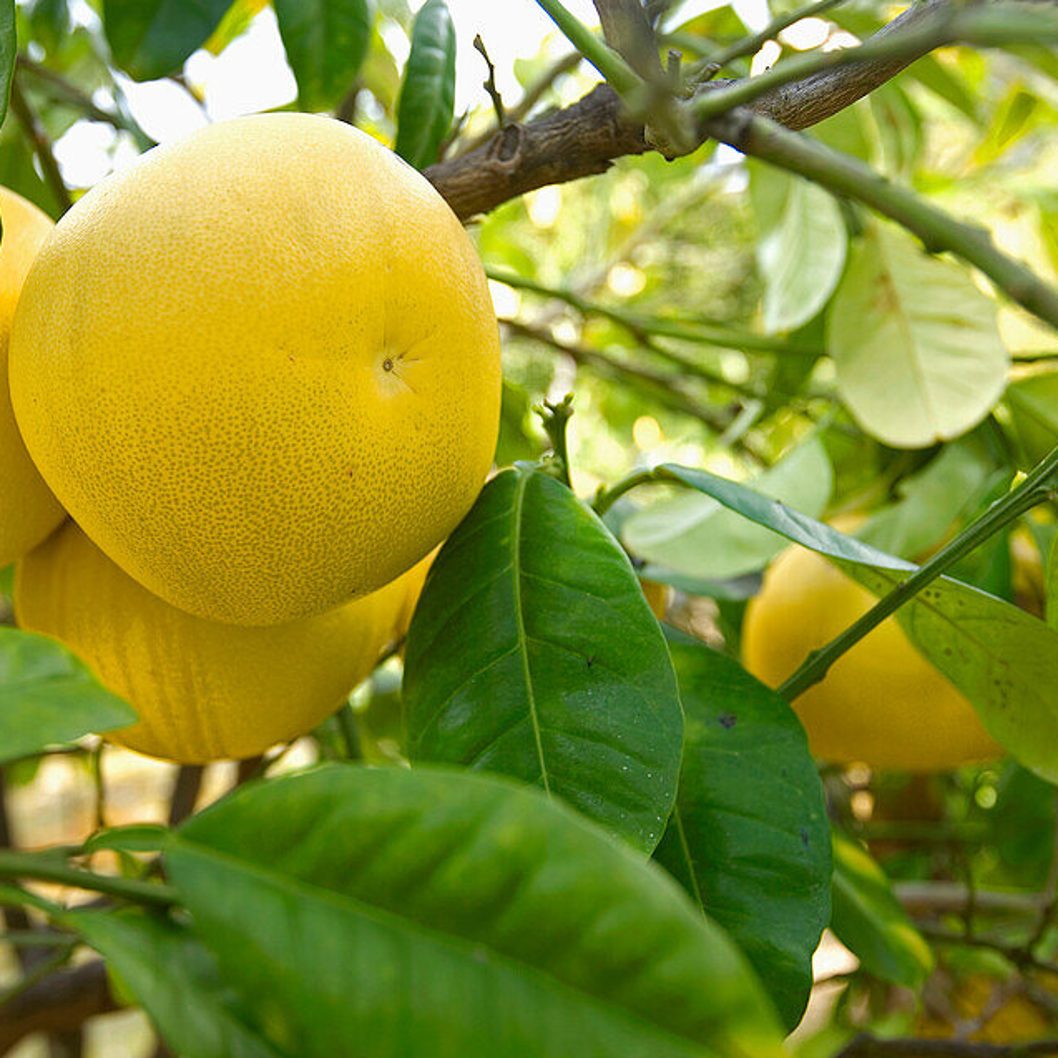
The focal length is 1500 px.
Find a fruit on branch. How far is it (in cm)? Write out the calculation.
Location: (263, 366)
Edge pixels: (251, 120), (273, 623)
Size in pixels = √((273 − 251)² + (623 − 120)²) = 503 px
Actual size ≈ 10.6 cm
Distance from the camera = focal length × actual size ÷ size in pixels = 1500 × 10.6 ÷ 503 = 31.6 cm
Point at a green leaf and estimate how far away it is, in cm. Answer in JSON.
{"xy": [970, 650], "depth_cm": 38.3}
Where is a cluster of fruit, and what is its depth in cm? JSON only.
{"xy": [161, 421], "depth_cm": 30.7}
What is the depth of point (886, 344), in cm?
53.4
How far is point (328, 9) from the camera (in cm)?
47.0
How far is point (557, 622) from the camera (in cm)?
33.6
